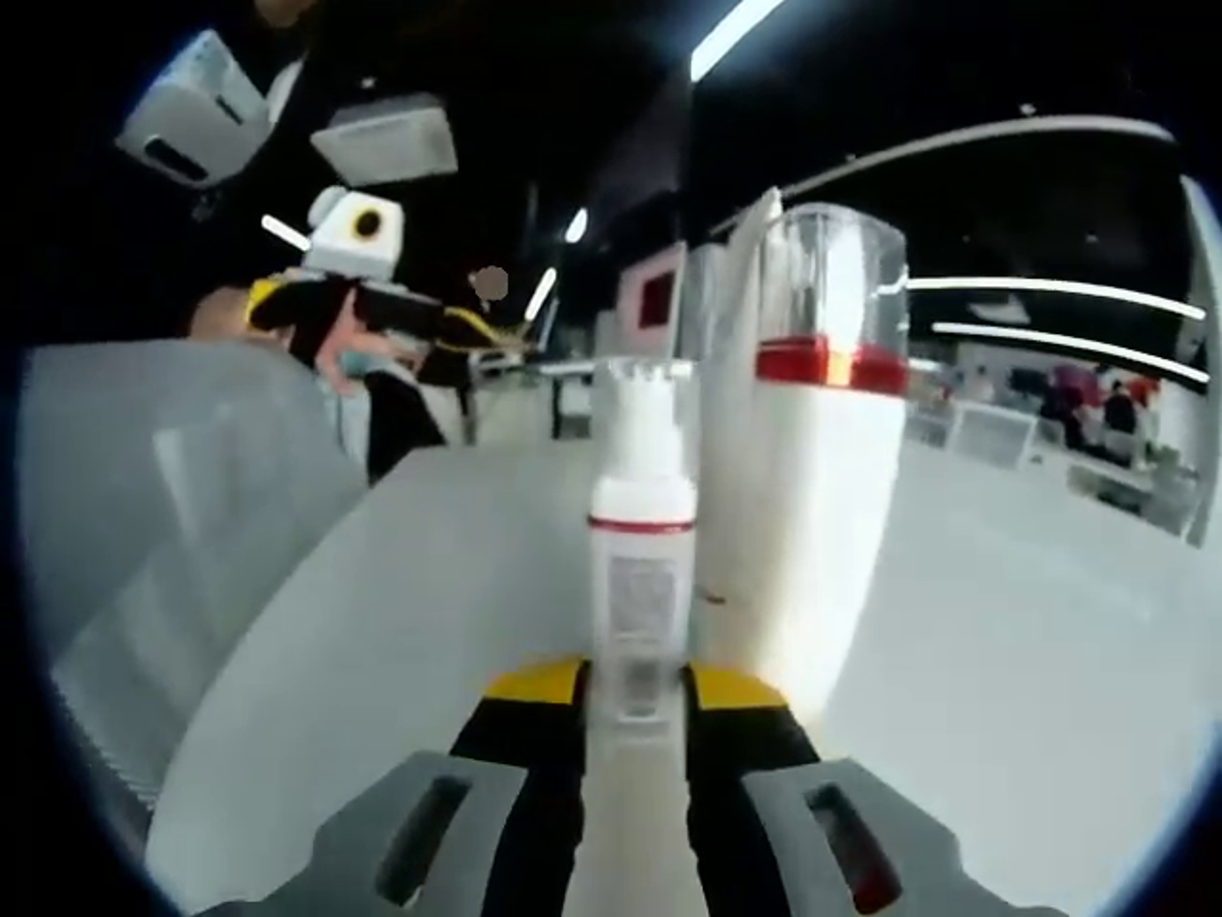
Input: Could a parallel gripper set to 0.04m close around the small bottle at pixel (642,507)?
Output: Yes.
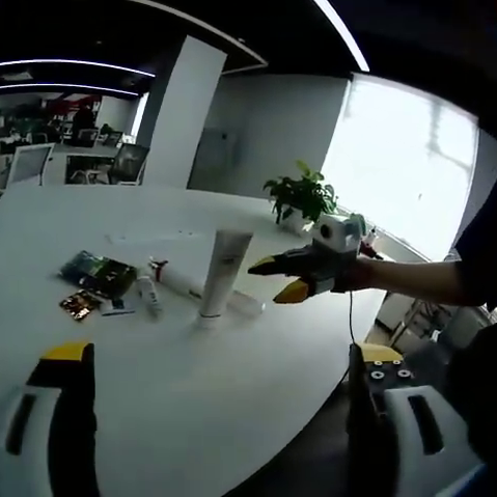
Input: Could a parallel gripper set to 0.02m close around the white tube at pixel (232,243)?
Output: No.
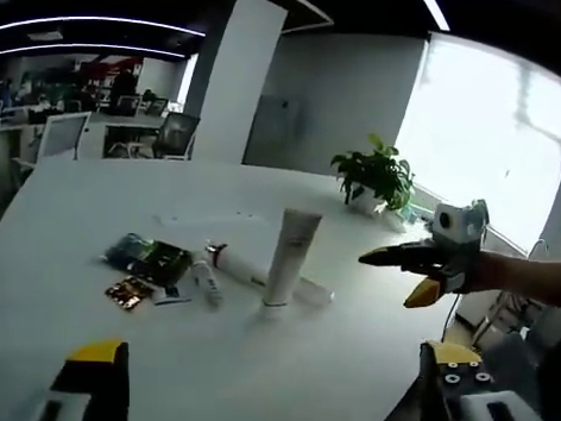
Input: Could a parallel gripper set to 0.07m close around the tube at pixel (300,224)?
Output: Yes.
